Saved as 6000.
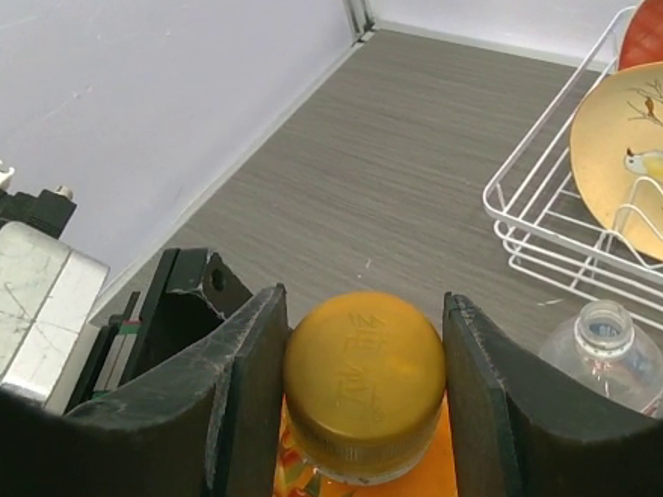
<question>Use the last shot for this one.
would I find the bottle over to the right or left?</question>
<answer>right</answer>
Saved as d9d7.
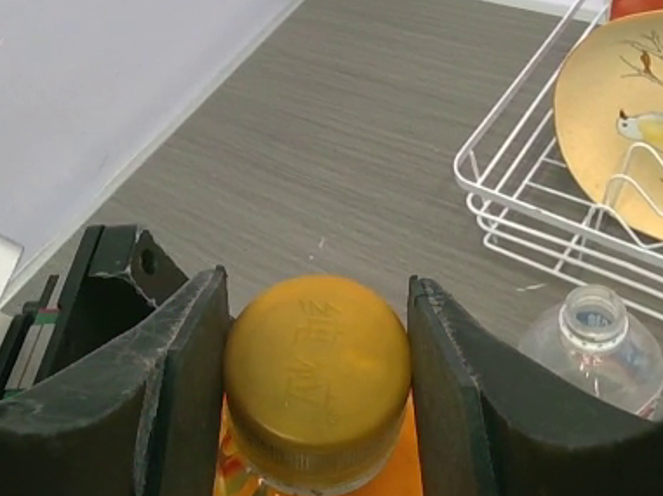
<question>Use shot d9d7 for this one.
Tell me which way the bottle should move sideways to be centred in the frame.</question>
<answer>left</answer>
